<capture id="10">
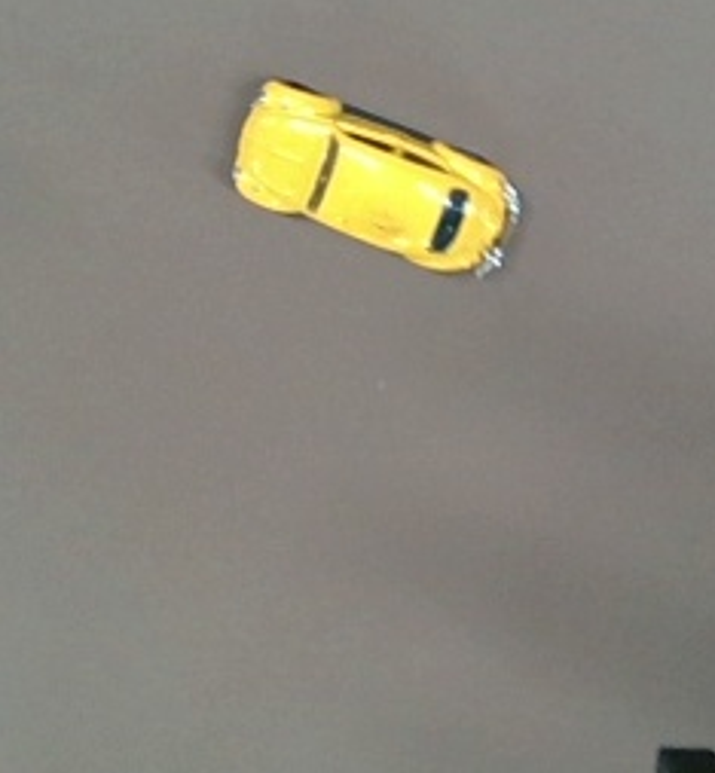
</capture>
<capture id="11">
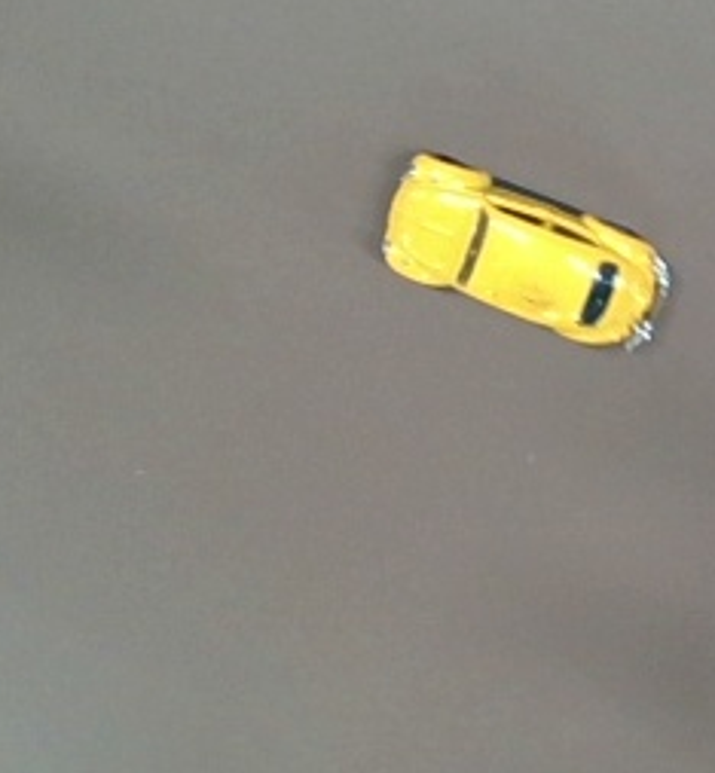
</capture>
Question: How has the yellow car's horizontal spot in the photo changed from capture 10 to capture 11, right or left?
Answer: right

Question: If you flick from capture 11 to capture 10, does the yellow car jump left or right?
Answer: left

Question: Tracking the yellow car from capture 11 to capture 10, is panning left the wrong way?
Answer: no

